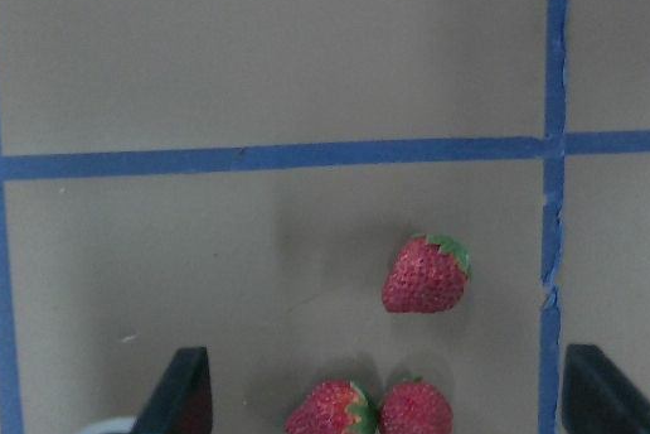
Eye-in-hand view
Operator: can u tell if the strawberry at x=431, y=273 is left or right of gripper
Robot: Right
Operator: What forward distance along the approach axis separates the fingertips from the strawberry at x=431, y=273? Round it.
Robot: 8 cm
